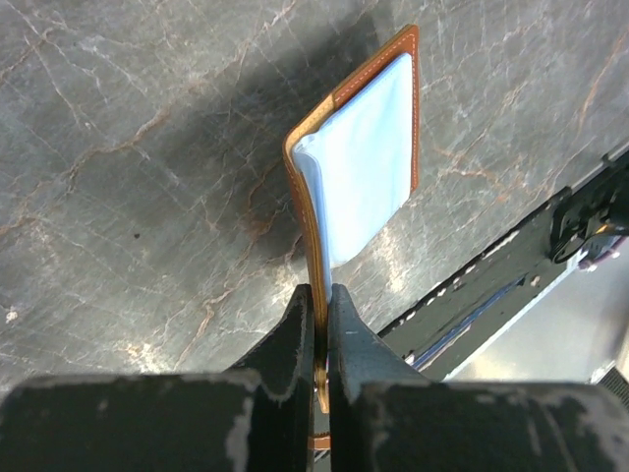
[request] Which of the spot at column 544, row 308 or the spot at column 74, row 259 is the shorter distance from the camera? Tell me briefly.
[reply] The spot at column 74, row 259, I think.
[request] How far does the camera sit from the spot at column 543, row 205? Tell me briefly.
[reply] I'd estimate 37.4 centimeters.
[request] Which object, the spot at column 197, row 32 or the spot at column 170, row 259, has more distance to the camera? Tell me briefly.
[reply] The spot at column 170, row 259, I'd say.
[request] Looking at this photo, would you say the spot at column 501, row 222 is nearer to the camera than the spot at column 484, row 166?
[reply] no
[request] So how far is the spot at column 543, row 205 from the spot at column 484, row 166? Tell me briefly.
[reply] 11.9 centimeters
